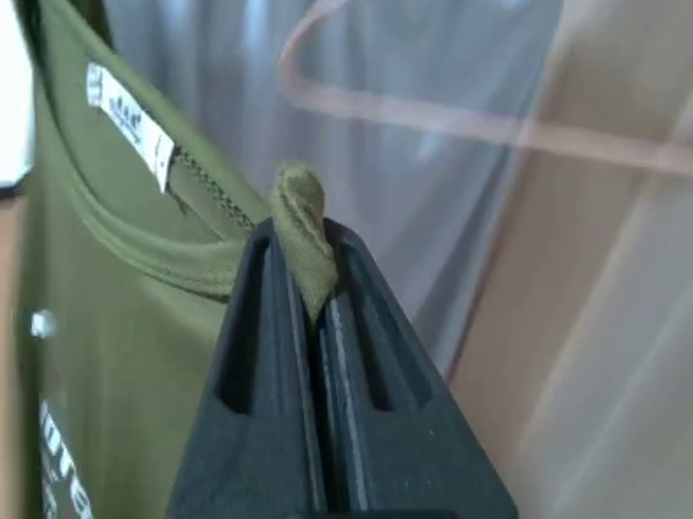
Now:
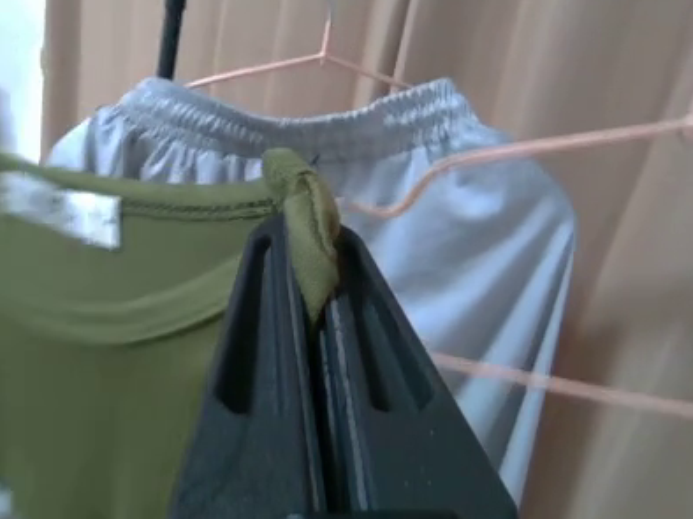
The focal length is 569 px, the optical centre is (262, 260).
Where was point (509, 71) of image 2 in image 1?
out of view
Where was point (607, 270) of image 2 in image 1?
out of view
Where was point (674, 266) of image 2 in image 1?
out of view
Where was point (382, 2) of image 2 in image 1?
out of view
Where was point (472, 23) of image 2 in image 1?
out of view
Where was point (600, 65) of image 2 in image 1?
out of view
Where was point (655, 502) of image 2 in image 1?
out of view
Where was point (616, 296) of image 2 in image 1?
out of view
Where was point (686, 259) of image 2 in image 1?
out of view
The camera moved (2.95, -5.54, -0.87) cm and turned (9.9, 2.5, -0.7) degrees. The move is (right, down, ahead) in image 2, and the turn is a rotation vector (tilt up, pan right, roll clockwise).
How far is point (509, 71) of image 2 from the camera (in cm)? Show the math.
In image 1: out of view, so can't triangulate
Depth by eye ≈ 46.9 cm
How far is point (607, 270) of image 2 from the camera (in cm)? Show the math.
In image 1: out of view, so can't triangulate
Depth by eye ≈ 44.4 cm
